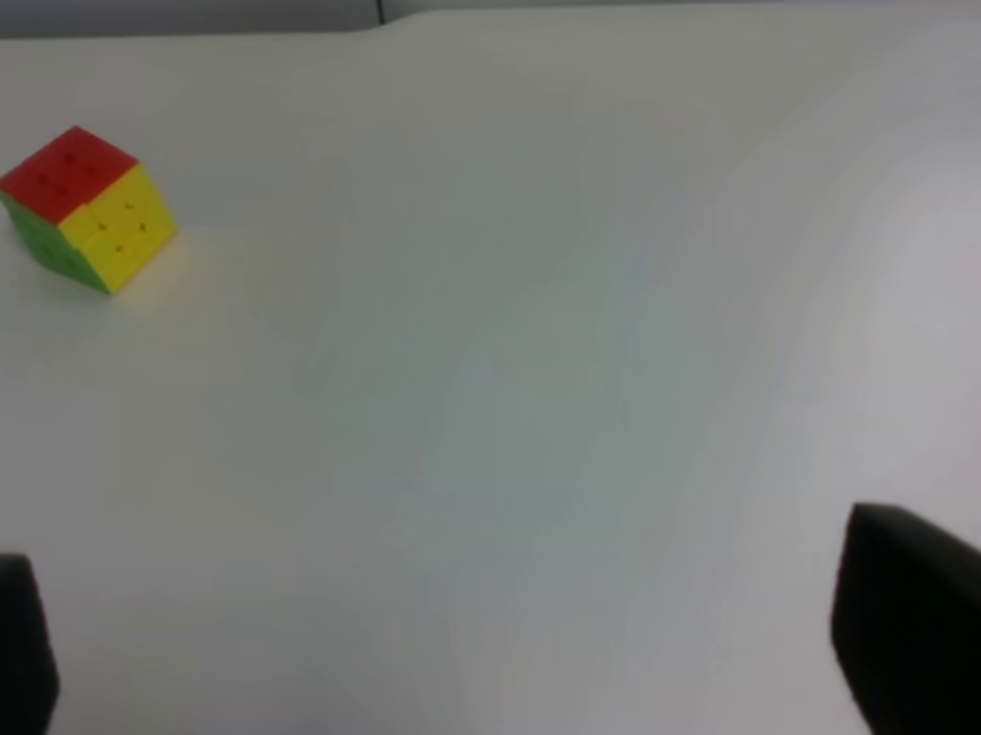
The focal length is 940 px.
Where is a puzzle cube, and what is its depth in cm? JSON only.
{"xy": [89, 215], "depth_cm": 44.7}
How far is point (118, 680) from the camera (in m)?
0.37
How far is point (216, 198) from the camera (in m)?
0.52
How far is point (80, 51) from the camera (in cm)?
58.9
